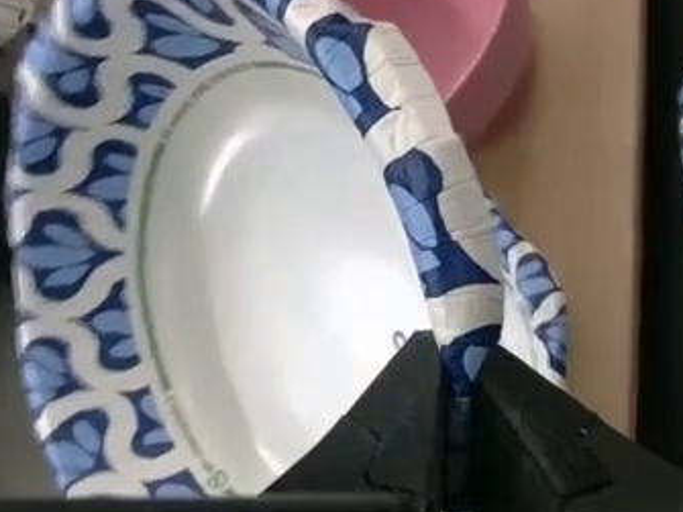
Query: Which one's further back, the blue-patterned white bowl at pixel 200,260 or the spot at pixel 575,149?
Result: the spot at pixel 575,149
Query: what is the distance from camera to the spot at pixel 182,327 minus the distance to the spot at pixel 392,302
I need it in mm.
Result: about 46 millimeters
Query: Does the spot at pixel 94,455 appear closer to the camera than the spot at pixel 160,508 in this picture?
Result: no
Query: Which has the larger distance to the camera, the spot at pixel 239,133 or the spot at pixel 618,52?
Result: the spot at pixel 618,52
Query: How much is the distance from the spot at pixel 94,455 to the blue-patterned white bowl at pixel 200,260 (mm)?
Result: about 60 millimeters
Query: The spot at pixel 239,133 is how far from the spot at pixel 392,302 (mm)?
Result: about 66 millimeters
